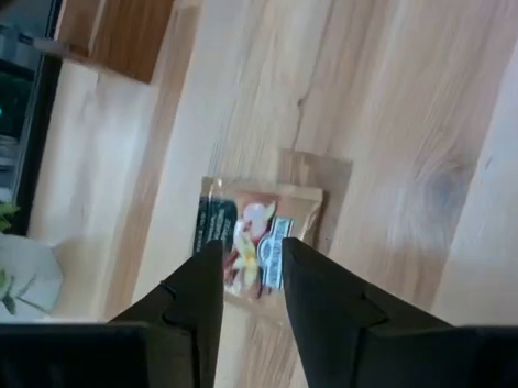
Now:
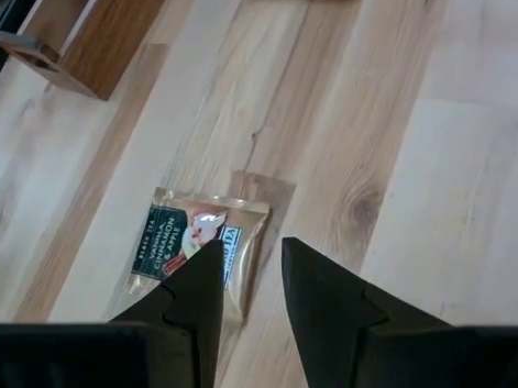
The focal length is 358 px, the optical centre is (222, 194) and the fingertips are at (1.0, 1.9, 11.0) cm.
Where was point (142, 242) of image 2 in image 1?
[196, 237]
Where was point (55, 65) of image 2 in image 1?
[88, 60]
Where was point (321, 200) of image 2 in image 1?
[387, 179]
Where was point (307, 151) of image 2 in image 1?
[365, 114]
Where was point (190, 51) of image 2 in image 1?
[222, 6]
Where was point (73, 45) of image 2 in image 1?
[99, 35]
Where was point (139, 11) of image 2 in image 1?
out of view
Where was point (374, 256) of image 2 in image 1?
[464, 246]
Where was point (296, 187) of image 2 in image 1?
[353, 165]
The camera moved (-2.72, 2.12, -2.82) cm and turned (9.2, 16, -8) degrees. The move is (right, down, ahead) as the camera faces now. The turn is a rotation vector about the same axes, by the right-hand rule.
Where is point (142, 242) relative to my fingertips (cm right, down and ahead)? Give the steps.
Match in image 1: (196, 237)
Lens distortion: small
With the camera's turn undone = (196, 237) rotated by (-9.2, -16, 8) degrees = (77, 290)
Shift in x = 77 - 142 = -65 px
Pixels from centre = 77 - 222 = -145 px
Depth = (focal length * move right - pixels from centre * move ahead) / shift = (358 * (-2.72) - (-145) * (-2.82)) / (-65) = (-973.76 - 408.9) / (-65) = -1382.66 / (-65) = 21.3 cm
Right of the camera = (x - centre x) * depth / focal length = (142 - 222) * 21.3 / 358 = -4.8 cm
Down from the camera = (y - centre y) * depth / focal length = (242 - 194) * 21.3 / 358 = 2.9 cm
Offset = (right, down, depth) - fingertips = (-4.8, 2.9, 21.3) - (1.0, 1.9, 11.0) = (-5.8, 1.0, 10.3) cm
Would closing now pinch that exact spot? no
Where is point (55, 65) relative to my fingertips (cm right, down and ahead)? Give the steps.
Match in image 1: (88, 60)
Lens distortion: small
With the camera's turn undone = (88, 60) rotated by (-9.2, -16, 8) degrees = (-12, 82)
Shift in x = -12 - 55 = -67 px
Pixels from centre = -12 - 222 = -234 px
Depth = (focal length * move right - pixels from centre * move ahead) / shift = (358 * (-2.72) - (-234) * (-2.82)) / (-67) = (-973.76 - 659.88) / (-67) = -1633.64 / (-67) = 24.4 cm
Right of the camera ~ -11.4 cm
Down from the camera ~ -8.9 cm
Offset = (right, down, depth) - fingertips = (-11.4, -8.9, 24.4) - (1.0, 1.9, 11.0) = (-12.4, -10.8, 13.4) cm
Would closing now pinch that exact spot? no
